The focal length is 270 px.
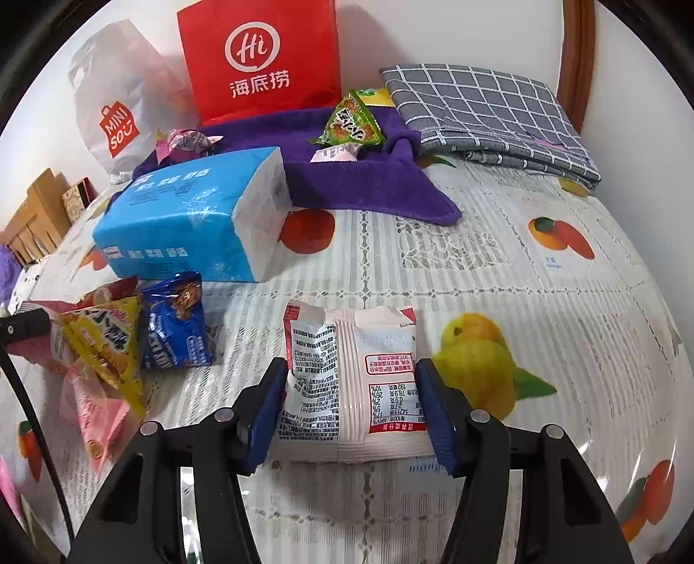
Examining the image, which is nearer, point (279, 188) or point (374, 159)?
point (279, 188)

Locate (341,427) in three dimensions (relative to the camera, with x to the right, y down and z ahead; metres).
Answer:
(-0.004, 0.052, 0.095)

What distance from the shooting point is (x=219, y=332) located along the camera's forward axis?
141 mm

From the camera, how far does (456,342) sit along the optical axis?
13.2 centimetres

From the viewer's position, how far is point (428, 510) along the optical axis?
82mm

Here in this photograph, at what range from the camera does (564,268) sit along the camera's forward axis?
161mm

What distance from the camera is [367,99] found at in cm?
31.6

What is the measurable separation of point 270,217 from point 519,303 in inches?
6.79

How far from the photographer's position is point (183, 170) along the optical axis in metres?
0.155

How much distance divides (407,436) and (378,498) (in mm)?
32

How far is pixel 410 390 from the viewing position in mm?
99

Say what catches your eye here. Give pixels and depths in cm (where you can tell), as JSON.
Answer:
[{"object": "grey checked cloth", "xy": [486, 117], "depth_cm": 28.3}, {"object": "blue packet", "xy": [176, 321], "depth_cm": 12.4}, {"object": "green packet", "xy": [351, 122], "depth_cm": 24.4}, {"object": "yellow packet", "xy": [109, 343]}, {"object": "white snack packet", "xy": [351, 386], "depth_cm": 10.1}]

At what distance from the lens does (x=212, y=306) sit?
0.152 metres

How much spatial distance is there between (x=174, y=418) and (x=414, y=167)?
0.738 feet

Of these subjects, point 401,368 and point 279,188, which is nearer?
point 401,368

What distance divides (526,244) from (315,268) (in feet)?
0.536

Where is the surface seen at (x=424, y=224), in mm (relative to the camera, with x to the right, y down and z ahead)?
(55, -53, 192)

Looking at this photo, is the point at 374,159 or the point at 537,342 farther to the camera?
the point at 374,159
